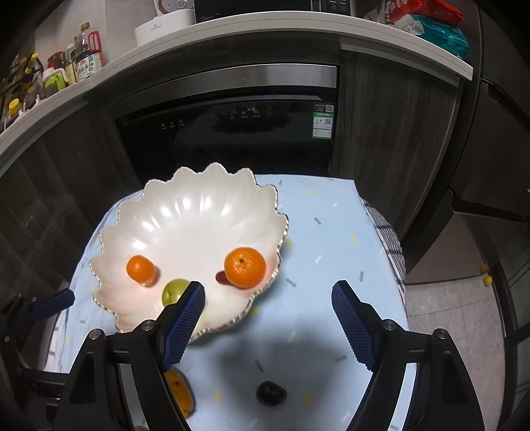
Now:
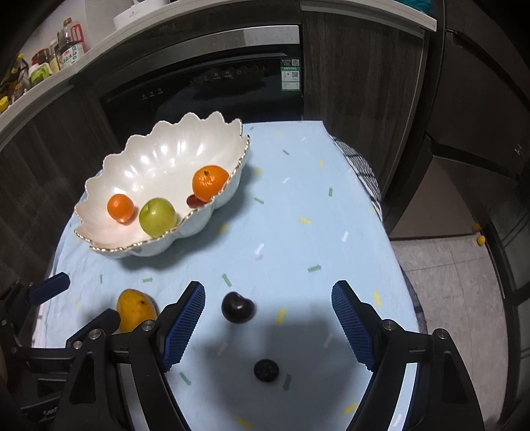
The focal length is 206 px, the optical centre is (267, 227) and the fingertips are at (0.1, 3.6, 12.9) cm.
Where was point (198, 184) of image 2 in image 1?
[231, 267]
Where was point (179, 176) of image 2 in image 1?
[203, 237]
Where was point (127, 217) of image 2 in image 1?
[149, 281]
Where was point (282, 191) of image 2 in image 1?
[313, 272]
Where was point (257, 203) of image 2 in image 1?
[290, 285]
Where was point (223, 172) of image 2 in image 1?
[260, 260]
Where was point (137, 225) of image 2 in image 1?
[159, 297]
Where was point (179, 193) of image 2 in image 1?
[206, 264]
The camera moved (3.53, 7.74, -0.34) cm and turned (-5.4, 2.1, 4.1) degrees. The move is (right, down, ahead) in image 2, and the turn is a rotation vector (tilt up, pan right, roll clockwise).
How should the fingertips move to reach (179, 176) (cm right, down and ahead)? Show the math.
Match in image 1: (203, 237)
Lens distortion: too large to triangulate
Depth by eye: about 30.6 cm
Right of the camera: about -14.4 cm
Down from the camera: about -8.3 cm
From the fingertips = (right, down, depth) - fingertips = (-14.4, -8.3, 30.6) - (0.1, 3.6, 12.9) = (-14.5, -11.9, 17.7) cm
Is that point where the fingertips would close? no
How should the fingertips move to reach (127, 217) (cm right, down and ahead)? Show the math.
Match in image 1: (149, 281)
Lens distortion: too large to triangulate
Depth by eye: about 24.4 cm
Right of the camera: about -20.0 cm
Down from the camera: about -1.5 cm
From the fingertips = (right, down, depth) - fingertips = (-20.0, -1.5, 24.4) - (0.1, 3.6, 12.9) = (-20.1, -5.1, 11.5) cm
Is that point where the fingertips would close? no
